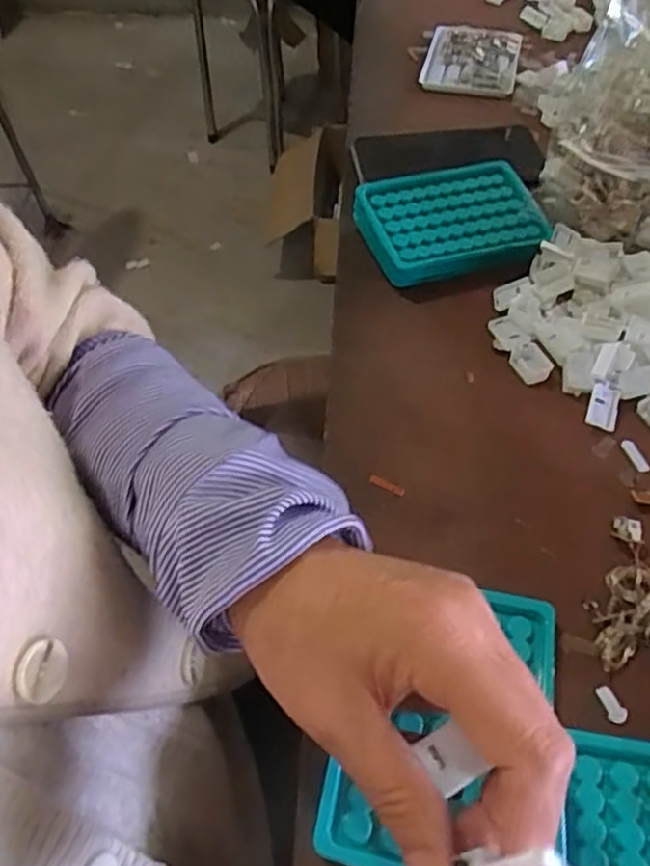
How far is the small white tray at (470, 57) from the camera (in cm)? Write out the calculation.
Edge pixels: (425, 56), (517, 69)
Real span: about 9.8 cm
Span in the image = sqrt((517 - 425)^2 + (69 - 56)^2) = 93 px
Focal length: about 680 px
Depth = focal length * real span / span in the image = 680 * 9.8 / 93 = 71.7 cm
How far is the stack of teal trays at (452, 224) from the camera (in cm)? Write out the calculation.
Edge pixels: (362, 239), (536, 202)
Real span: about 13.9 cm
Span in the image = sqrt((536 - 362)^2 + (239 - 202)^2) = 178 px
Depth = focal length * real span / span in the image = 680 * 13.9 / 178 = 53.1 cm
